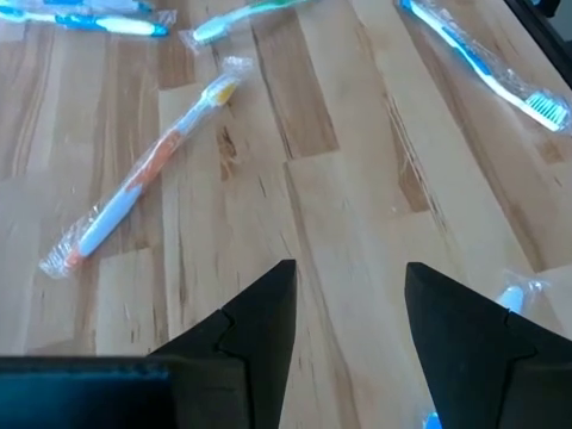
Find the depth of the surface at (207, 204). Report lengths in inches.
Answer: About 10.8 in from the camera.
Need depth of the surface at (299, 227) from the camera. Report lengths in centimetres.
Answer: That's 25.4 cm.
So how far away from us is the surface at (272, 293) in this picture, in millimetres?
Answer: It's roughly 84 mm from the lens.
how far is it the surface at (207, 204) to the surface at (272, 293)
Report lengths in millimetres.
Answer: My estimate is 198 mm.
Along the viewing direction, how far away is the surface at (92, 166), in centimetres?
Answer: 30.5 cm.
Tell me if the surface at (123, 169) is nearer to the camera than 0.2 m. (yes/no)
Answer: No.
